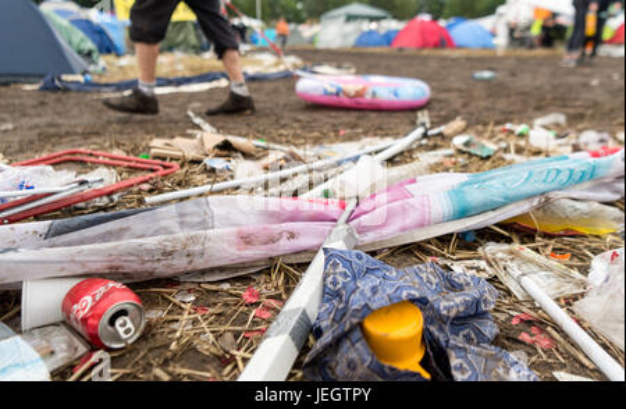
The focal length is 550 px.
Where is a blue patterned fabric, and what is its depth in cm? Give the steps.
Pixel: (438, 310)
Edge pixels: (322, 308), (536, 377)
Size in the image = √((536 − 322)² + (377 − 308)²) = 225 px
True size ≈ 26.8 cm
Depth = focal length × true size / size in the image = 550 × 26.8 / 225 = 65.5 cm
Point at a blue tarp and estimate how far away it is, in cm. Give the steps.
Pixel: (162, 82)
Edge pixels: (39, 88), (292, 74)
Size in the image = √((292 − 39)² + (88 − 74)²) = 253 px
True size ≈ 122.2 cm
Depth = focal length × true size / size in the image = 550 × 122.2 / 253 = 265.7 cm
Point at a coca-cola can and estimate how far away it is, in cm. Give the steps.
Pixel: (105, 312)
Edge pixels: (66, 295), (142, 330)
Size in the image = √((142 − 66)² + (330 − 295)²) = 84 px
True size ≈ 10.4 cm
Depth = focal length × true size / size in the image = 550 × 10.4 / 84 = 68.1 cm
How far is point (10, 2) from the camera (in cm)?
248.8
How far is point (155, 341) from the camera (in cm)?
70.2
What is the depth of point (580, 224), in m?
0.974
